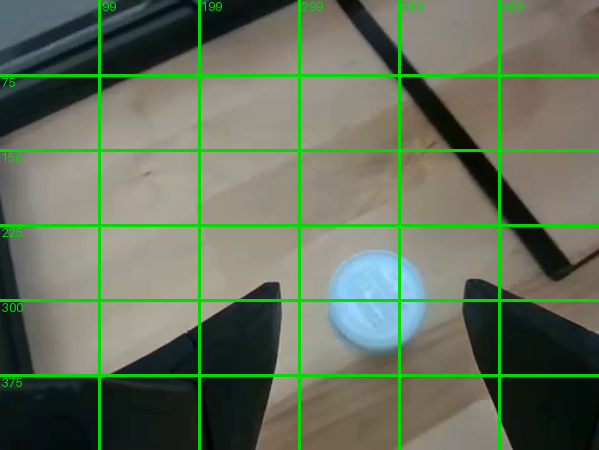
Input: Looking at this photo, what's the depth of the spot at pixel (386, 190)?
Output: 0.183m.
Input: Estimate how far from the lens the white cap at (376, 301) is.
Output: It's roughly 0.104m from the lens.
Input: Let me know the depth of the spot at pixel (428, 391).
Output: Maybe 0.148m.
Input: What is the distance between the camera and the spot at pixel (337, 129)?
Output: Roughly 0.200m.
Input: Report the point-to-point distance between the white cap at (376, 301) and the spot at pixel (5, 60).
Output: Estimated: 0.248m.
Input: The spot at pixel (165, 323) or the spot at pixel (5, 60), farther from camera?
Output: The spot at pixel (5, 60) lies farther out.
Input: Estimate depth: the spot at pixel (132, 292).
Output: 0.185m or so.
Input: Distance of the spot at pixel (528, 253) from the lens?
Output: Its depth is about 0.161m.
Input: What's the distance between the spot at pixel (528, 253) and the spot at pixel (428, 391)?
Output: Approximately 0.071m.
